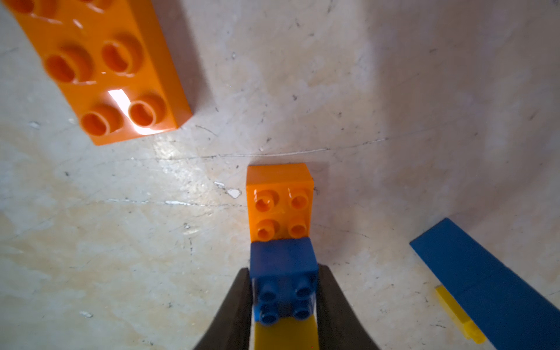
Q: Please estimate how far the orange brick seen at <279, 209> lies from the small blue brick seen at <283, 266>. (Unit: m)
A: 0.023 metres
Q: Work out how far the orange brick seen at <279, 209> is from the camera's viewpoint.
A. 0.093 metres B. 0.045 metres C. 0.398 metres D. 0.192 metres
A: A.
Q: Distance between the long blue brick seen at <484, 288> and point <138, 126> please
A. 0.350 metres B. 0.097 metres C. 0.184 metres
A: C.
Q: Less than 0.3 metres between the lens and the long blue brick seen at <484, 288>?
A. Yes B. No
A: A.
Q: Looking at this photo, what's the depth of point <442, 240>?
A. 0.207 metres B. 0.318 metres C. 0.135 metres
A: C.
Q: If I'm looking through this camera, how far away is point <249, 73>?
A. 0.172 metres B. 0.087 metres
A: B.
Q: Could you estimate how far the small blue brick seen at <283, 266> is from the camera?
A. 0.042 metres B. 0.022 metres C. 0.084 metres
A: C.
